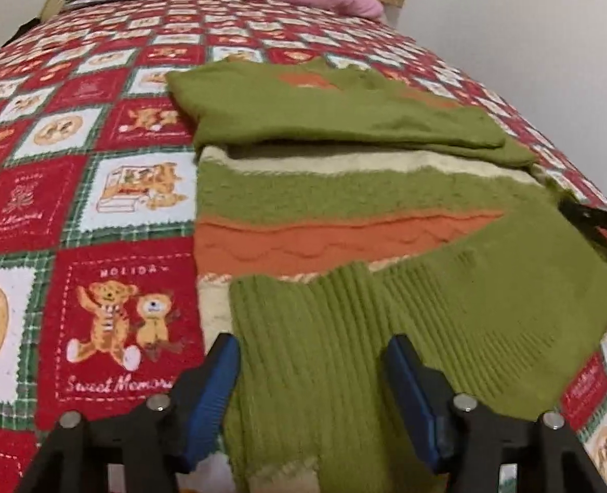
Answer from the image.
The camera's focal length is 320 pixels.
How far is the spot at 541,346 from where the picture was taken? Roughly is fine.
About 12 cm.
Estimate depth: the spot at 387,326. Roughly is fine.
About 11 cm.
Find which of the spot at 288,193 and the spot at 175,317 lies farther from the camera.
The spot at 288,193.
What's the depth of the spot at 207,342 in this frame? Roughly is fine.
About 10 cm.
